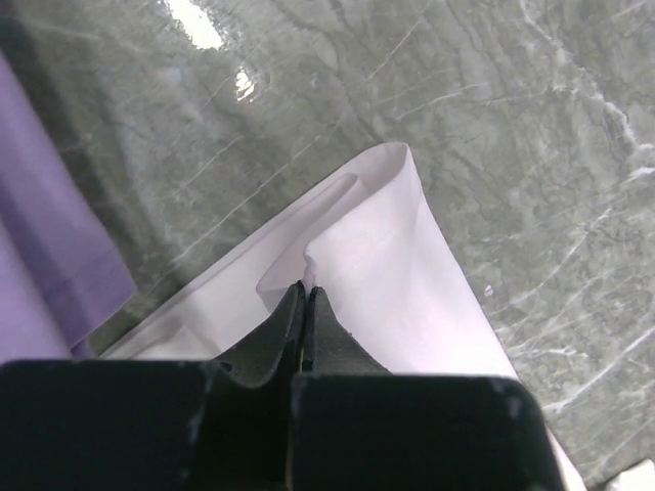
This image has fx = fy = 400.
<question>whether the point at (x=525, y=82) is farther from the viewer than the point at (x=111, y=214)</question>
<answer>yes</answer>
<question>How far away from the viewer does the point at (x=577, y=470) sit? A rough figure will do. Answer in a sentence.</question>
<answer>Along the camera's viewing axis, the point at (x=577, y=470) is 356 millimetres out.</answer>
<question>Is the point at (x=34, y=124) out past 200 millimetres from the camera?</question>
<answer>no</answer>
<question>Is the point at (x=543, y=265) or the point at (x=424, y=162) the nearer one? Answer in a sentence.</question>
<answer>Of the point at (x=543, y=265) and the point at (x=424, y=162), the one in front from the camera's view is the point at (x=424, y=162).</answer>
